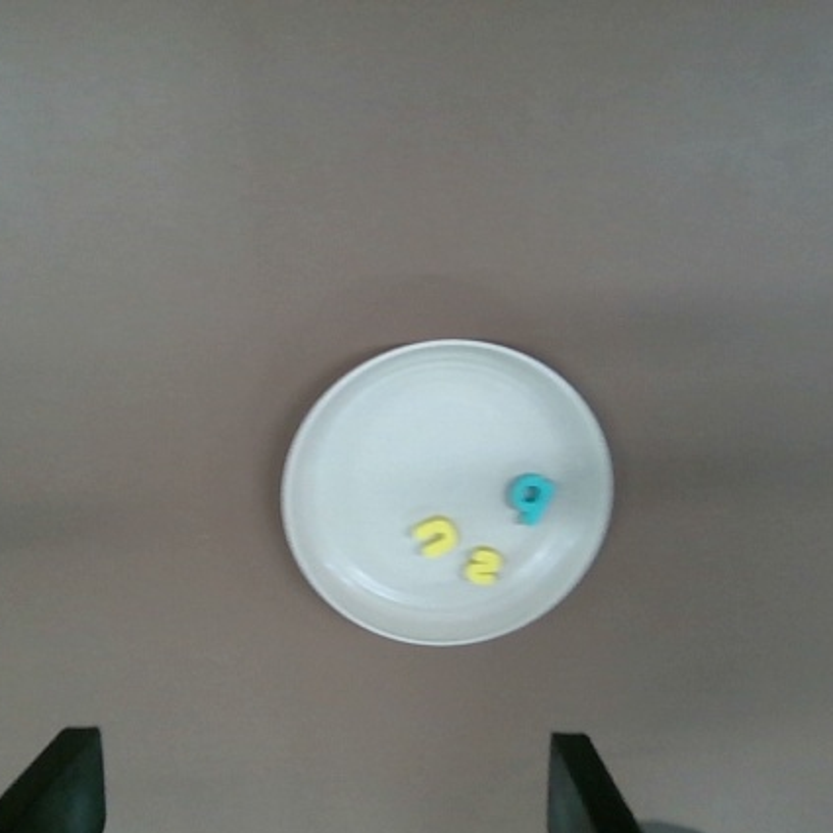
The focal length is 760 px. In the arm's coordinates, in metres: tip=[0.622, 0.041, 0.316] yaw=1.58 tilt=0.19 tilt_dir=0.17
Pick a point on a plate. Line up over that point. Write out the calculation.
Plate: at (379, 422)
Where the gripper would land: (343, 422)
Offset right in the image ≈ 0.022 m
Offset up in the image ≈ -0.001 m
Image right, in the arm's axes = (cos(yaw), sin(yaw)) = (cos(1.58), sin(1.58)) = (-0.009, 1.000)
Image up, in the arm's axes = (-sin(yaw), cos(yaw)) = (-1.000, -0.009)
Move = offset right × image right + offset up × image up = 0.022 × (-0.009, 1.000) + (-0.001) × (-1.000, -0.009) = (0.001, 0.022) m
Target = tip + move = (0.622, 0.041) + (0.001, 0.022) = (0.623, 0.063) m
Length of the move = √(0.001² + 0.022²) = 0.022 m
Lined up before the move (within 0.02 m)? 0.022 ≥ 0.02, so no
